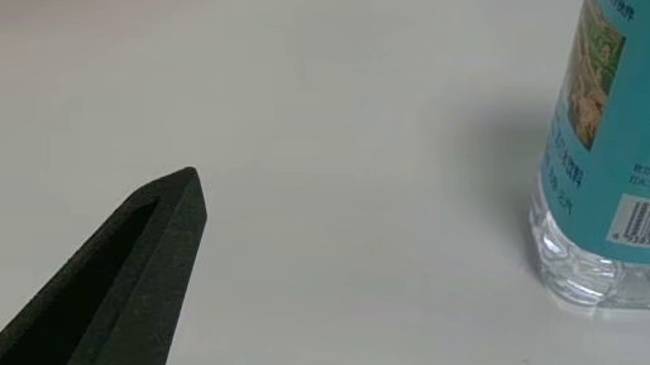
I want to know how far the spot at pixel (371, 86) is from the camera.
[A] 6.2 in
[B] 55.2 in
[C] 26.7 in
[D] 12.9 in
[D]
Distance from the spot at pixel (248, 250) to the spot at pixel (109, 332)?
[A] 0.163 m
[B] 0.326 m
[A]
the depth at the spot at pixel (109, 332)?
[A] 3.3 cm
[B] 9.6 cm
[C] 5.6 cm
[B]
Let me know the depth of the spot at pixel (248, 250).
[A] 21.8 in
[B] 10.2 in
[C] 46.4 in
[B]
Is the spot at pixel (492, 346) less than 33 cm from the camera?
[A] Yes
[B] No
[A]
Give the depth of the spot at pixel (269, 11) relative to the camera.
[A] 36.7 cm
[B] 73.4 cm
[A]
